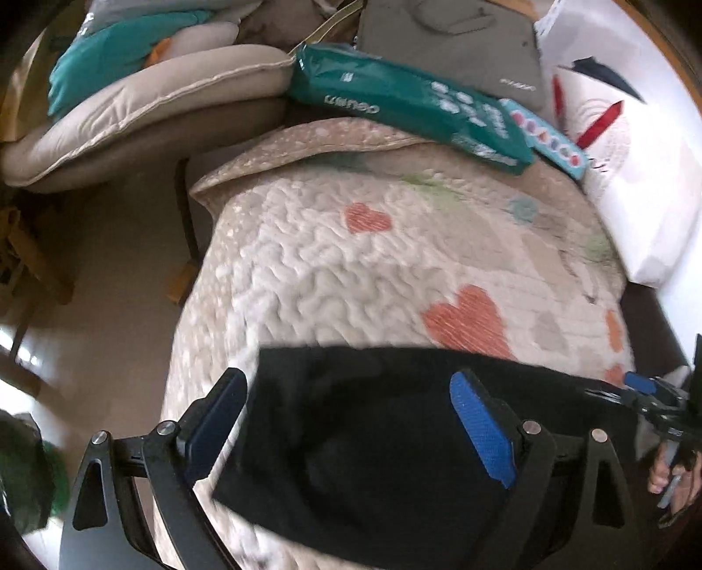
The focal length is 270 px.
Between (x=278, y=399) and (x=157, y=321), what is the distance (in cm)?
45.5

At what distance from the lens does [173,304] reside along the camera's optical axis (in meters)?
0.46

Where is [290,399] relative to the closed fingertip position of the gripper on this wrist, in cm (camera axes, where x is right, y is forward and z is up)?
(-3.2, 0.9, -2.3)

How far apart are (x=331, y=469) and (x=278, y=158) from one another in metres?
0.26

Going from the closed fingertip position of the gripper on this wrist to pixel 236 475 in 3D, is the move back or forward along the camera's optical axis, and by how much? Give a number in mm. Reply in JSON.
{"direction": "back", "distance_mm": 21}

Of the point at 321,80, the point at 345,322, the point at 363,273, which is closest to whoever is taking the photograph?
the point at 345,322

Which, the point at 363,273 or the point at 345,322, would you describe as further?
the point at 363,273

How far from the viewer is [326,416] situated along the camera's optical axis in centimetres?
13.7

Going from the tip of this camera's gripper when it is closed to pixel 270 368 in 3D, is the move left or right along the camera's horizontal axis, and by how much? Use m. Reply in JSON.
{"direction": "left", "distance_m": 0.047}

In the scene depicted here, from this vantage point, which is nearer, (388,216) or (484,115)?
(388,216)

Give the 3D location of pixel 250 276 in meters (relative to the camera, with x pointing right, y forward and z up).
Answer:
(-0.070, 0.185, 0.013)

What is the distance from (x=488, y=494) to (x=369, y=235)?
22.3 cm

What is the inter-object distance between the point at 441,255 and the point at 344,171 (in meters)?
0.13

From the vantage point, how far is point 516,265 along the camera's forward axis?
0.884 ft

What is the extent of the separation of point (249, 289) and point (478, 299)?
7.51 inches

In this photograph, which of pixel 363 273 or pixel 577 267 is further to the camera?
pixel 577 267

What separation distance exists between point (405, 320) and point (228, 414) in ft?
0.45

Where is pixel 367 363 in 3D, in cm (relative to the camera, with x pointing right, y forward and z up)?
(1.1, 15.6, -4.1)

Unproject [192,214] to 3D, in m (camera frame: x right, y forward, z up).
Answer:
(-0.290, 0.426, 0.149)

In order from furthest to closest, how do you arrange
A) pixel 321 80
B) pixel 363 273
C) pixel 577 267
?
pixel 577 267 → pixel 321 80 → pixel 363 273

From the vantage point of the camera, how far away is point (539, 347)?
0.730 ft

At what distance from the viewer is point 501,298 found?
0.23 meters

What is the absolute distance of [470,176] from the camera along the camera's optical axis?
314 millimetres

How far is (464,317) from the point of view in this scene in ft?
0.69

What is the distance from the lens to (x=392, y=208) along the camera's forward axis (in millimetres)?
251

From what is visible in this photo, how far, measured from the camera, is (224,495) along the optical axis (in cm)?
10.2

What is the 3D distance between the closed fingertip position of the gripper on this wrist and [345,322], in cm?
5.2
